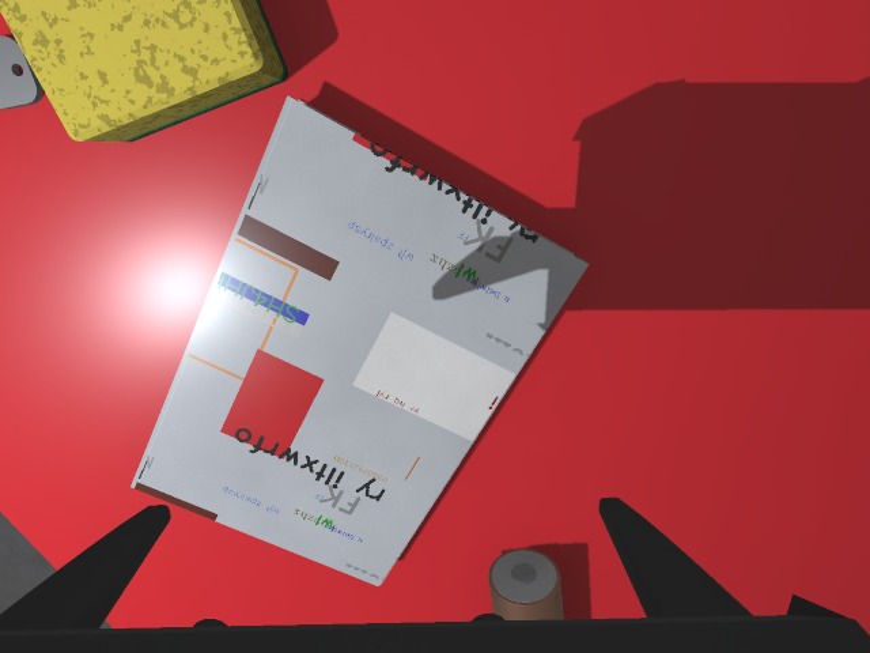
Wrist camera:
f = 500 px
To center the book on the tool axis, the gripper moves 21 millimetres left and 2 millimetres up.
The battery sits 147 millimetres from the gripper's fingertips.
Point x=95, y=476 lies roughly 193 millimetres from the fingertips.
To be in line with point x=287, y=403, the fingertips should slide 47 millimetres left.
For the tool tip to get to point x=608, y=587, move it 102 millimetres right, 136 millimetres down and 104 millimetres forward.
